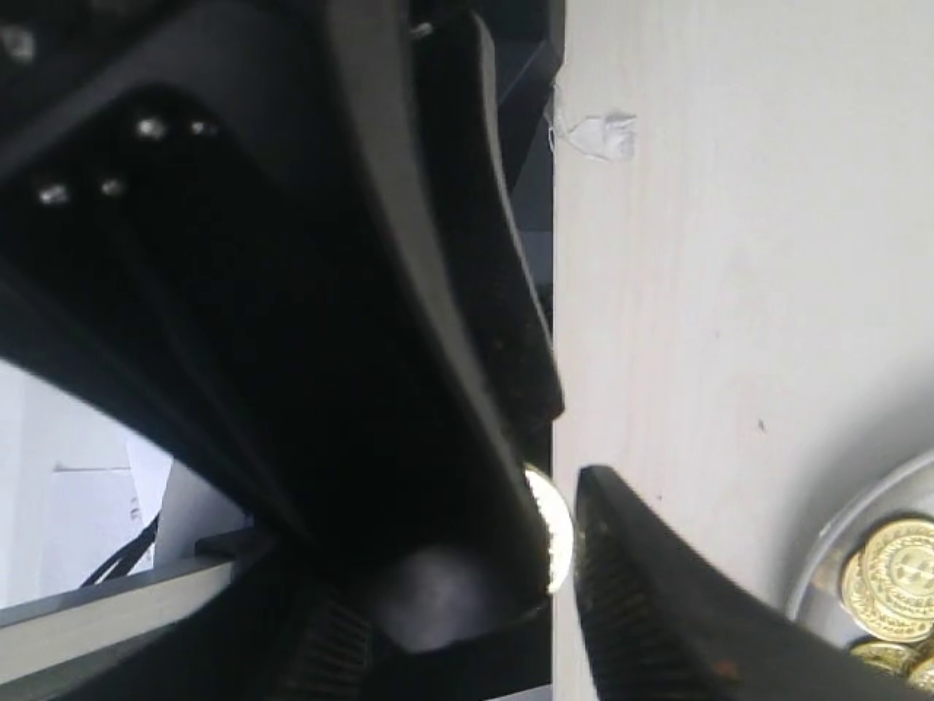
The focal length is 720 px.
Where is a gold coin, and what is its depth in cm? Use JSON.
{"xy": [899, 548], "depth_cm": 24.8}
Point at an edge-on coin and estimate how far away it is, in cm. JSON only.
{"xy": [893, 657], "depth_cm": 24.8}
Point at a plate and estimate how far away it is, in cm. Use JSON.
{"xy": [902, 495], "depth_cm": 25.1}
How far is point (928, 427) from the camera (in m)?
0.258
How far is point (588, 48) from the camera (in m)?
0.331
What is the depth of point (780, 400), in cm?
28.1
